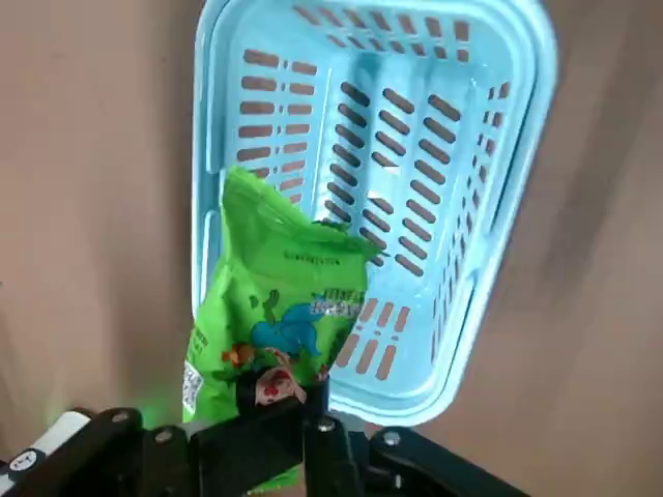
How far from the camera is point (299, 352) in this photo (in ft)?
0.43

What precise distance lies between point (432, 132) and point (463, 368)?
0.24 metres

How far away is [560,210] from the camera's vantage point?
400 mm

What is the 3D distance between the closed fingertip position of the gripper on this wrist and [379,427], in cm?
42.2

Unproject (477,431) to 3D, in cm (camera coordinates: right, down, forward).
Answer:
(18.5, 23.2, 51.1)

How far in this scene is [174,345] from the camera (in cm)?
64.6

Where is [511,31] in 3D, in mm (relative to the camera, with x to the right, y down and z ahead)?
(100, -123, 224)

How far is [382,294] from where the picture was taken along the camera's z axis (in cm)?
47.3

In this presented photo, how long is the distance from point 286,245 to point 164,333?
0.59 metres

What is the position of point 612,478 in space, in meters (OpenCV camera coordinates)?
(0.330, 0.270, 0.470)

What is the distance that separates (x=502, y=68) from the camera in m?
0.26

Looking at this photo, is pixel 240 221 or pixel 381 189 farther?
pixel 381 189

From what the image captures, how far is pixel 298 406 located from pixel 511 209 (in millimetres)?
186

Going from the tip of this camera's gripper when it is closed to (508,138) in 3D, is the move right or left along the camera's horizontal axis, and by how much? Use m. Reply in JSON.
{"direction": "right", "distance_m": 0.114}

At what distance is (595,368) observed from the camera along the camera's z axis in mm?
437

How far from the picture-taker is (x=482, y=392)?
49.2 cm

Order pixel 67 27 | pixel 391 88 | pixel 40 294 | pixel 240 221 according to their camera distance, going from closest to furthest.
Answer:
pixel 240 221, pixel 391 88, pixel 67 27, pixel 40 294

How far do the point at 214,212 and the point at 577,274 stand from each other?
0.36m

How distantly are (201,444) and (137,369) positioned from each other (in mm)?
692

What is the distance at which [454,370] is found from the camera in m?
0.29

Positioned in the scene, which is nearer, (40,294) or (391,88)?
(391,88)

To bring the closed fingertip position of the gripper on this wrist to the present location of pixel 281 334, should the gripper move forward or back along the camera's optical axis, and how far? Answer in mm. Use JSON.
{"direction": "back", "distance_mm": 26}

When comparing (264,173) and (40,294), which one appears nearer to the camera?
(264,173)

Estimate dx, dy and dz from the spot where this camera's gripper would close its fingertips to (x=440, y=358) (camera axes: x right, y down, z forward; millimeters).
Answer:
(91, 29, 151)

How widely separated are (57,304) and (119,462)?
2.509ft

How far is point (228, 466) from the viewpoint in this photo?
84mm

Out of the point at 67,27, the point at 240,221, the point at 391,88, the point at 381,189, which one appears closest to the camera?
the point at 240,221
